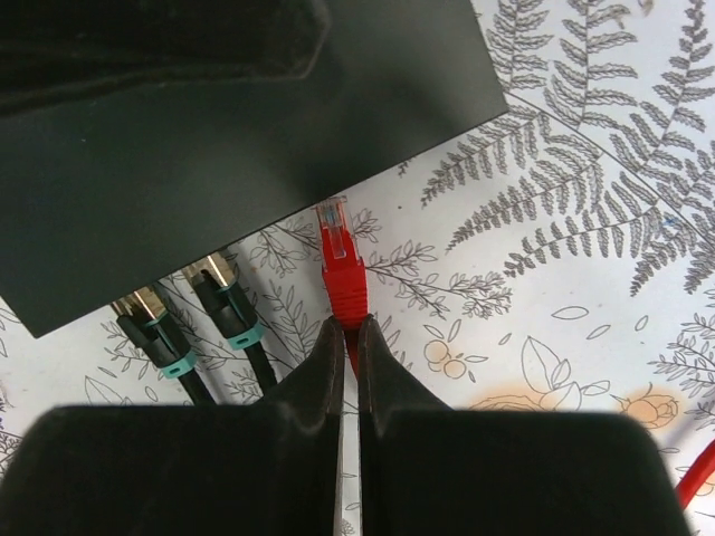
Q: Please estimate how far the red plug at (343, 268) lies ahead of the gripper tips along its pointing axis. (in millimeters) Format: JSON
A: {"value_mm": 6}
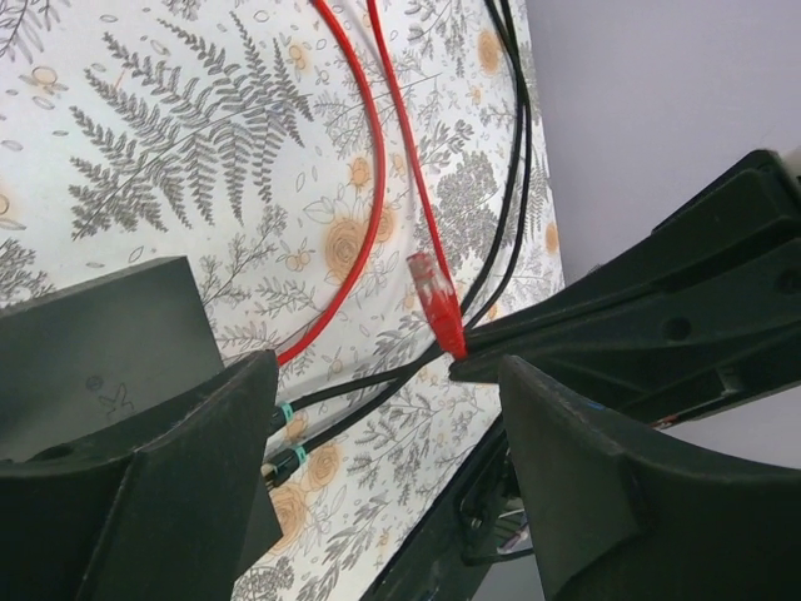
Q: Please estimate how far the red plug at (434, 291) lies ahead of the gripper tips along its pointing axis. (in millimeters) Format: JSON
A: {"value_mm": 22}
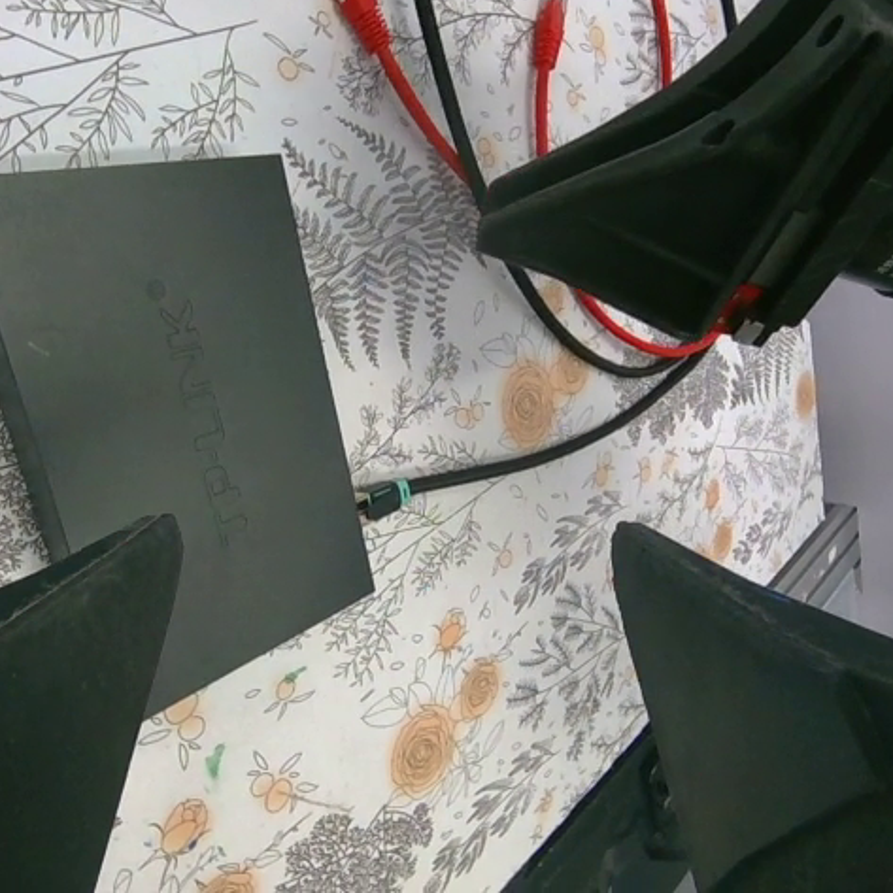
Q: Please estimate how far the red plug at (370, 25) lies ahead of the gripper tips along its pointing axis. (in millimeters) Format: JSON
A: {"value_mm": 232}
